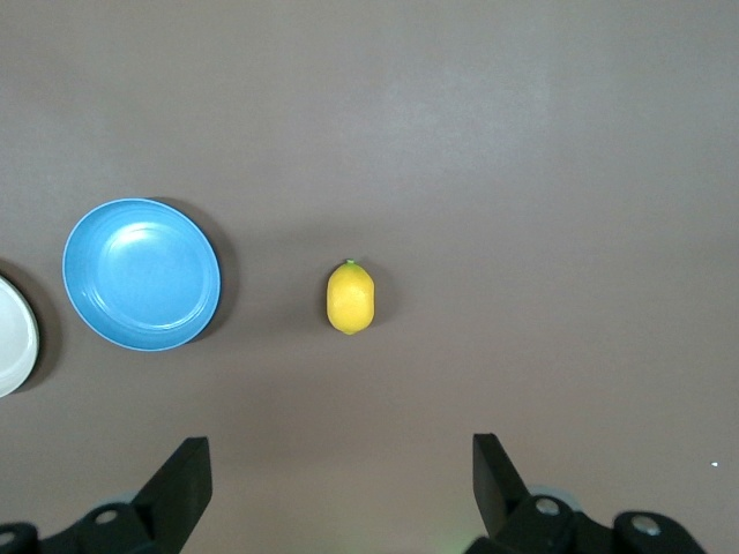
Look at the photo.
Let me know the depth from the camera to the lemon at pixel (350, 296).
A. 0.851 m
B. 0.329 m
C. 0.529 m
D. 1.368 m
C
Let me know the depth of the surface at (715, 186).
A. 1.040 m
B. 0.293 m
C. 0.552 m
C
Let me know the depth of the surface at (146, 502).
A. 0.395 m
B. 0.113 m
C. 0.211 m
B
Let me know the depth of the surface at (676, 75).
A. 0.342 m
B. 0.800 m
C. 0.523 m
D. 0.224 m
C
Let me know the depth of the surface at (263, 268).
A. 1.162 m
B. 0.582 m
B
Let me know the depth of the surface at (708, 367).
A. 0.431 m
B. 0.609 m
B
